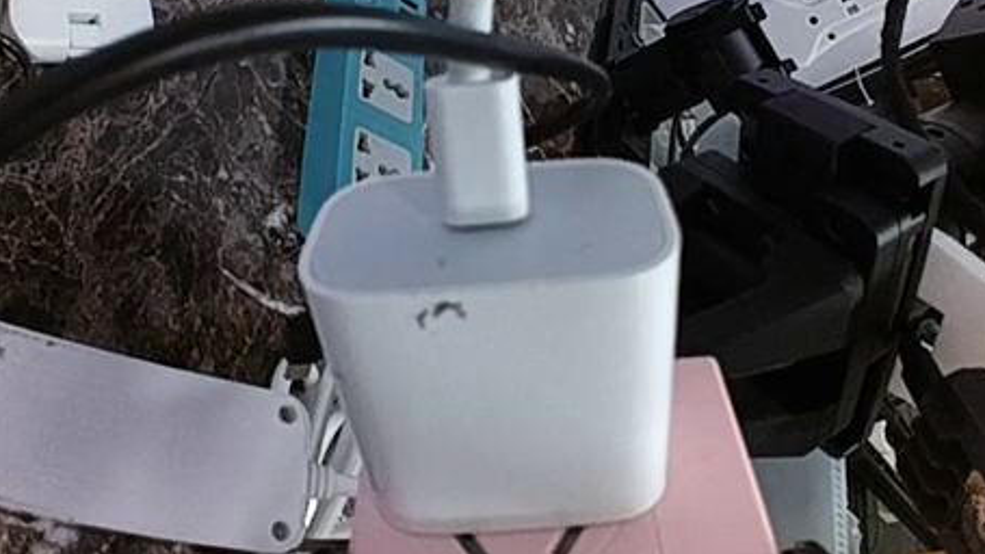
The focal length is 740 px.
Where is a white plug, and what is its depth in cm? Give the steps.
Position in the image: (496, 325)
Opposite edges: (330, 367), (677, 333)
Size in pixels = √((677 - 330)² + (367 - 333)²) = 349 px
Actual size ≈ 3.8 cm
Distance from the camera = focal length · actual size / size in pixels = 740 · 3.8 / 349 = 8.1 cm
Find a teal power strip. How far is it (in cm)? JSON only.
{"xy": [369, 96], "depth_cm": 33.5}
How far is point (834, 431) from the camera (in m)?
0.182
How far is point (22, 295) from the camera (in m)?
0.205
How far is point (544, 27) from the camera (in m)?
0.574
